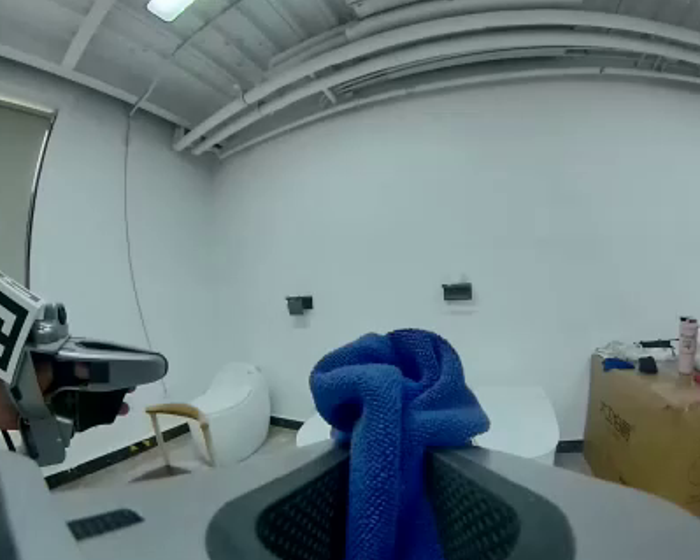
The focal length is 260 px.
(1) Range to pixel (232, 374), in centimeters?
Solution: Around 191.3 cm.
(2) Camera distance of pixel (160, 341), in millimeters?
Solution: Pixel (160, 341) sits about 1981 mm away.
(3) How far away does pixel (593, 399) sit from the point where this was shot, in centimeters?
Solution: About 101.5 cm from the camera.
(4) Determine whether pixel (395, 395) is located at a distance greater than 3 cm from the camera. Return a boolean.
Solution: true
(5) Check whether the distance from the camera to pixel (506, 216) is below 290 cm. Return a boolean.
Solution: true
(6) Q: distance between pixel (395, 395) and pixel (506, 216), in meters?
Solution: It comes to 1.658 m.
